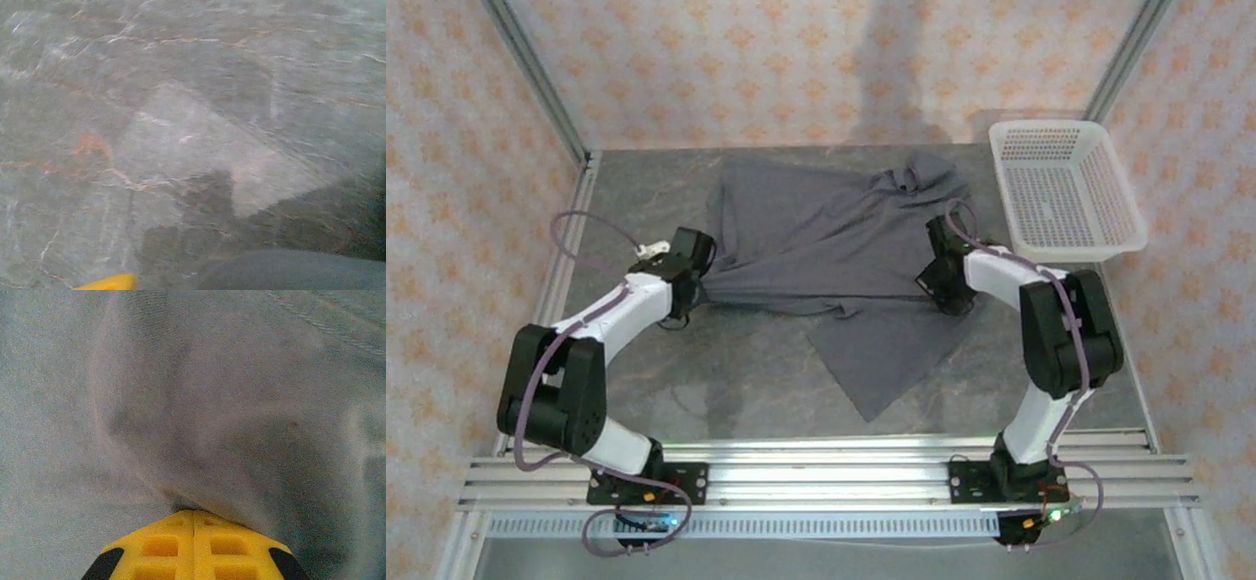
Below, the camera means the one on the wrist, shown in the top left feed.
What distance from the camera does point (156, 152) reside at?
0.16 m

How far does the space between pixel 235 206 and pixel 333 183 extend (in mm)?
44

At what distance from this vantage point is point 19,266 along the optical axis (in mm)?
150

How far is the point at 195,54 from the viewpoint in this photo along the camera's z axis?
16.3 centimetres

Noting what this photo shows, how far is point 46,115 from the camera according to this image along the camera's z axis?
0.16 meters

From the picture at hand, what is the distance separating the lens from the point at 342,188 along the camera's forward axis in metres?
0.15

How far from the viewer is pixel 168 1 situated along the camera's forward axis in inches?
6.61

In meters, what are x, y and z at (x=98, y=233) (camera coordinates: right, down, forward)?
(-0.044, 0.042, 0.152)

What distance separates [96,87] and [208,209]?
3.14 inches

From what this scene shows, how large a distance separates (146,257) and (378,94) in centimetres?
12.9

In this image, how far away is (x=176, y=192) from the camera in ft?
0.50

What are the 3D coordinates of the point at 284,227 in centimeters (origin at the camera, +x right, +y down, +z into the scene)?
(4.0, 3.7, 15.0)

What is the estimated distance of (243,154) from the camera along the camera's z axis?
0.510 ft

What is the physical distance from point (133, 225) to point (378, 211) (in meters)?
0.11

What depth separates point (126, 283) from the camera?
0.257ft

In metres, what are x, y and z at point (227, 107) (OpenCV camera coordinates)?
(0.016, -0.018, 0.159)

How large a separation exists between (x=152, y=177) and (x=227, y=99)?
51mm

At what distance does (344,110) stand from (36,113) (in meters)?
0.15
